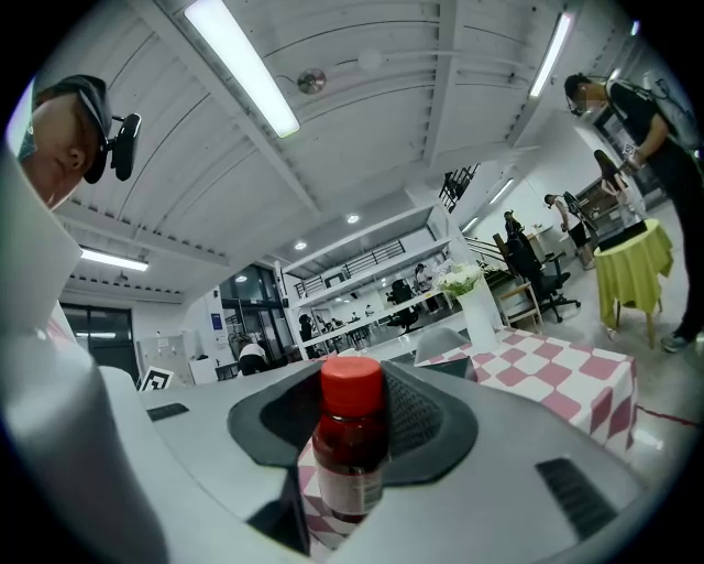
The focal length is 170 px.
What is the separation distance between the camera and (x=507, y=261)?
3250 millimetres

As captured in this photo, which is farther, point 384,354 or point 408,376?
point 384,354

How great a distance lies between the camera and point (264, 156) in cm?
138.3

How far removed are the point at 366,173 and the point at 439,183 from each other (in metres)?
3.40

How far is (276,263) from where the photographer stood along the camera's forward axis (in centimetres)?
181.6

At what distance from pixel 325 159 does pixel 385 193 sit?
42.33 inches

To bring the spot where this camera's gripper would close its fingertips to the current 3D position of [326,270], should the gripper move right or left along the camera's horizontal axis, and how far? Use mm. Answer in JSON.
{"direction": "left", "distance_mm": 400}

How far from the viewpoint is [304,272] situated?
2.09 metres

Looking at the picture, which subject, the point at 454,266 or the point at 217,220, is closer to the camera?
the point at 454,266

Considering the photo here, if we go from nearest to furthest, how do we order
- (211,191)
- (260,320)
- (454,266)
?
(454,266)
(211,191)
(260,320)

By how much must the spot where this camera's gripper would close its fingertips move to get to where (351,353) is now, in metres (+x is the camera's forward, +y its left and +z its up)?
(0.547, 0.006, -0.250)

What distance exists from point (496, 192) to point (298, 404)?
5331 mm

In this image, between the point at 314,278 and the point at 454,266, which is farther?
the point at 314,278

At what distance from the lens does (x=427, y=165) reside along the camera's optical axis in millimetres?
2169

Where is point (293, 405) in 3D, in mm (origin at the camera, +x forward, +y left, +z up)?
(65, 29, -60)

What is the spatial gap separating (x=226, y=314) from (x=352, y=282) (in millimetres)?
4568

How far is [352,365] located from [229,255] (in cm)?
343.2

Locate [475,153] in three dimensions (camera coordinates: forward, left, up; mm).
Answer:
(2053, -2093, 2183)

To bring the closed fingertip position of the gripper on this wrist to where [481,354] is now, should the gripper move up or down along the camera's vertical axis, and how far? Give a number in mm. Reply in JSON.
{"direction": "down", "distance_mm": 222}

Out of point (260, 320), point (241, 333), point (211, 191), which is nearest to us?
point (211, 191)

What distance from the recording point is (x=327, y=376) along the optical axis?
0.274 feet

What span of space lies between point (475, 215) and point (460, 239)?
4263 mm

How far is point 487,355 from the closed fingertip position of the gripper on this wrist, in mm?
634

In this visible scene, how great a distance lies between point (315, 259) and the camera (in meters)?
1.85

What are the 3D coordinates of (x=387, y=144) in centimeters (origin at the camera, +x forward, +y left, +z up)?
(181.4, -44.0, 179.1)

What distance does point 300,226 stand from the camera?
2.52 m

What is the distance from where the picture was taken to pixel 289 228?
2532mm
